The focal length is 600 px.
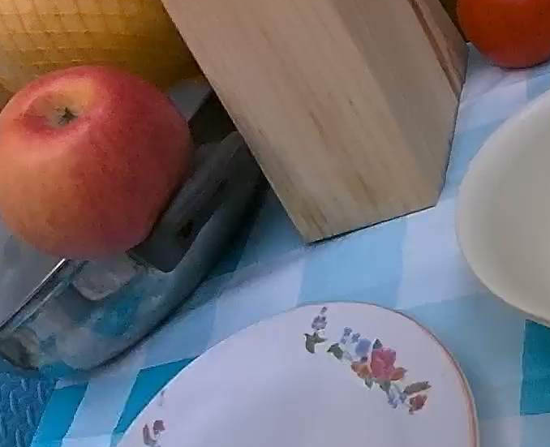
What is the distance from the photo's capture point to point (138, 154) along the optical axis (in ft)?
0.738

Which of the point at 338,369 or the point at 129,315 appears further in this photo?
the point at 129,315

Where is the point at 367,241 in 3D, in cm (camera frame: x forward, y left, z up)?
(27.7, -4.3, -0.8)

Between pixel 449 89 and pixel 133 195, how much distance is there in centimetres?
17.7

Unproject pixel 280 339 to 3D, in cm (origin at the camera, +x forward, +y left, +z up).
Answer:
(21.4, -0.2, -4.1)

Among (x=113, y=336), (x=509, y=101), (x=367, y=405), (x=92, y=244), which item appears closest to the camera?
(x=367, y=405)

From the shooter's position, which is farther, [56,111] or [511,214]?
[56,111]

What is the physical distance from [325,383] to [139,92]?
0.433 feet

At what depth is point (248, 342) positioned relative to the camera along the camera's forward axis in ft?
0.728

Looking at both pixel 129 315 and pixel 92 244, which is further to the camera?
pixel 129 315

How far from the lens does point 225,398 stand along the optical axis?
0.217m

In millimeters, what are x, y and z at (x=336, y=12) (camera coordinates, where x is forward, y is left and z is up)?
(233, -21, 86)

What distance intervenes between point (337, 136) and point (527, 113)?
0.090m

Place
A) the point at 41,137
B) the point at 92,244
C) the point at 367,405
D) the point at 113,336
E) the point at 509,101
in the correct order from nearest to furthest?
the point at 367,405 → the point at 41,137 → the point at 92,244 → the point at 509,101 → the point at 113,336

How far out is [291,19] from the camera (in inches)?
9.48

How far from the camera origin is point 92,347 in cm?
32.5

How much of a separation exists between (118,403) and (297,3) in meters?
0.227

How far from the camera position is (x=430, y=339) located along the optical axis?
16.8 cm

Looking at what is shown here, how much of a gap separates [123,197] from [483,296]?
13.9 cm

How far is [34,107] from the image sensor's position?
0.739ft

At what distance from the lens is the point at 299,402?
0.194 metres

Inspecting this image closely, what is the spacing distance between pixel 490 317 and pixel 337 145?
4.11 inches

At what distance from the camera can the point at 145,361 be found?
0.335 m
